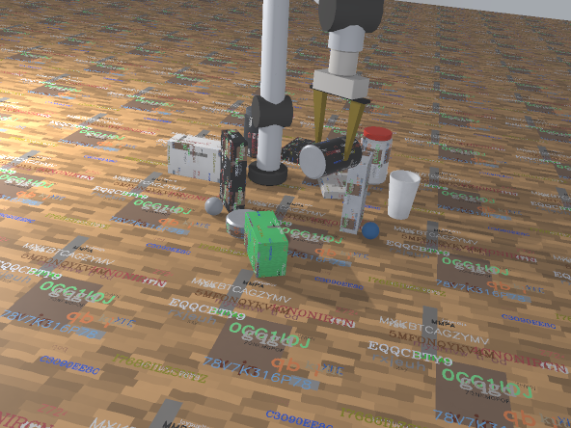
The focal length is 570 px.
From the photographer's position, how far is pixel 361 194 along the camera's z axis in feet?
4.135

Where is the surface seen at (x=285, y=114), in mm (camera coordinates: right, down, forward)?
(-1, -252, 1432)

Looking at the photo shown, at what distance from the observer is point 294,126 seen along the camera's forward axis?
1.941 m

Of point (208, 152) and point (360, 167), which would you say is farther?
point (208, 152)

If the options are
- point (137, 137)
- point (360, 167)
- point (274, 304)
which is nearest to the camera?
point (274, 304)

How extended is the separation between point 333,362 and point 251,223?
1.163 feet

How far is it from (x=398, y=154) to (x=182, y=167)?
69.3 cm

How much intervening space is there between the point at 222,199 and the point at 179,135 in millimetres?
251

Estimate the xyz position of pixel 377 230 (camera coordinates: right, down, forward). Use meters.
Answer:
(0.208, 0.038, 1.276)

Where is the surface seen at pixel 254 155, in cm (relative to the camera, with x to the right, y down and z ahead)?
(-9.2, -17.1, 165.7)

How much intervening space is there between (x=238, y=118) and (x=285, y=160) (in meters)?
0.391

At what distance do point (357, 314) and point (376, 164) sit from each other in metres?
0.593

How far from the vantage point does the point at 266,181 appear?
149.5 centimetres

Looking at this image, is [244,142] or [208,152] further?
[208,152]

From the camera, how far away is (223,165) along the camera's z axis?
1353 millimetres

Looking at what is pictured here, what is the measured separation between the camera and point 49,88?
2.105m

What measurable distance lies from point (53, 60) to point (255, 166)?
1.414 m

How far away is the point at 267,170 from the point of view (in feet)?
4.934

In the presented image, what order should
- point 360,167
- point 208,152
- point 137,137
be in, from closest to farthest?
point 360,167, point 208,152, point 137,137

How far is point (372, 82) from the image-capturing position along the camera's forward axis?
100.82 inches

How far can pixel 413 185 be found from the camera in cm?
134.2

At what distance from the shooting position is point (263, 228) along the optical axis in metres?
1.138

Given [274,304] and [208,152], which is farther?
[208,152]
